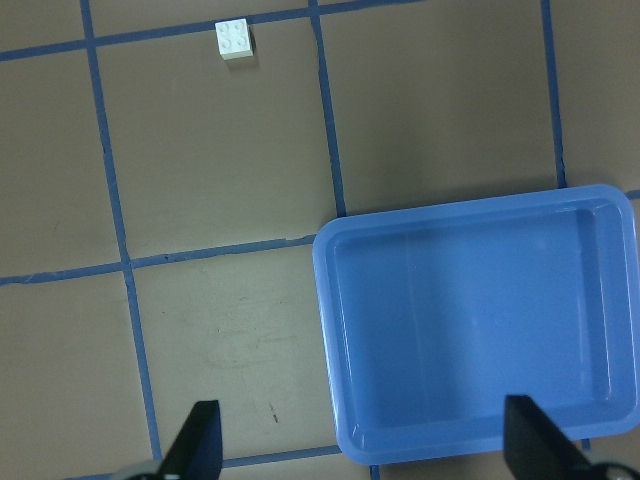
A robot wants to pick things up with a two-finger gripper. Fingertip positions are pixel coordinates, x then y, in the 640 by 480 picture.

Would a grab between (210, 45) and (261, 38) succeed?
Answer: Yes

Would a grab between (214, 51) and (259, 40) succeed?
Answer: Yes

